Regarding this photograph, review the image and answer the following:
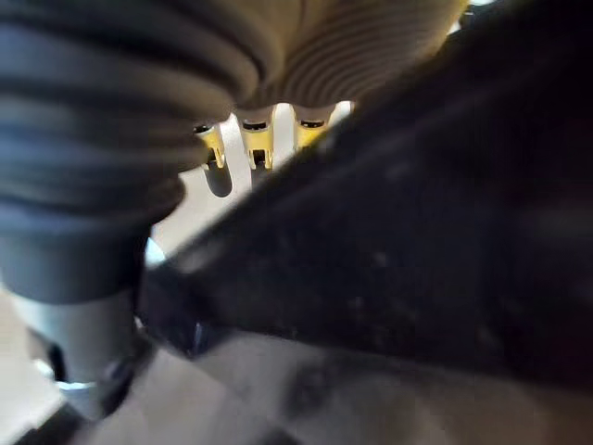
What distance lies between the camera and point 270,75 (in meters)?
0.068

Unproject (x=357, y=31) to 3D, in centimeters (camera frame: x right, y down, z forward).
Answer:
(1.6, -4.5, 6.4)

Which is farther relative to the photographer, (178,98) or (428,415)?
(428,415)

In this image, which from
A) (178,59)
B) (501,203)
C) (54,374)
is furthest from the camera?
(501,203)

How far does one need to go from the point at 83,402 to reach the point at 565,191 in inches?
5.50

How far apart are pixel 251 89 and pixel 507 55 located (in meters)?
0.079

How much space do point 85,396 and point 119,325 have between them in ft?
0.076

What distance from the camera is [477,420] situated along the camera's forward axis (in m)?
0.099

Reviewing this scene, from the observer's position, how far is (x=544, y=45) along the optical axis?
79 millimetres

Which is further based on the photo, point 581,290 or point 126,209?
point 581,290

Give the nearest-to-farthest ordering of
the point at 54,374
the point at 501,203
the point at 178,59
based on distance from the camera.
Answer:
the point at 178,59 → the point at 54,374 → the point at 501,203

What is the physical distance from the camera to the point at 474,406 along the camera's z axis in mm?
101

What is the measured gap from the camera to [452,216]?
10.1 cm

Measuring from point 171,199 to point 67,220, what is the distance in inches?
0.72

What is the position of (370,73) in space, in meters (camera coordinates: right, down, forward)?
(0.024, -0.045, 0.081)

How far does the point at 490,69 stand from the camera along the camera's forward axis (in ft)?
0.288

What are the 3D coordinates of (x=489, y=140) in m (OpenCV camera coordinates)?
(0.065, -0.030, 0.092)

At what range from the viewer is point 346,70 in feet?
0.250

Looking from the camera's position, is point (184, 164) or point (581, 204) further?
point (581, 204)

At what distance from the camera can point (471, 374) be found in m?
0.105

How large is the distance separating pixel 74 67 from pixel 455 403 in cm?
13.7

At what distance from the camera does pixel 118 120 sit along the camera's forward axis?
0.044m

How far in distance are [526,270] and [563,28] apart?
0.068 metres
